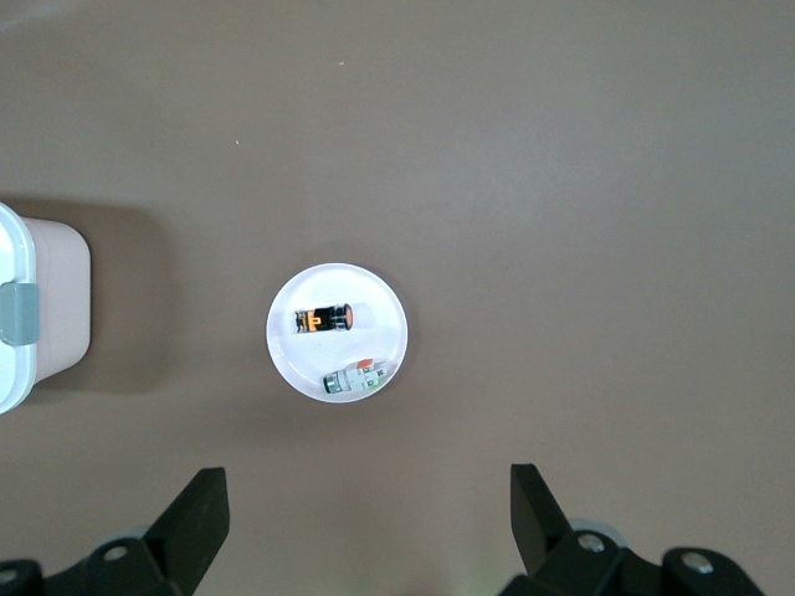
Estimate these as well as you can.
**Question:** How much left-right adjustment before the fingers are lined up with the orange switch @ (324, 319)? Reply in plain English.
**Answer:** Close to 79 millimetres left.

**Question:** how far do the fingers have to go forward to get to the orange switch @ (324, 319)
Reply in plain English.
**Answer:** Approximately 441 millimetres.

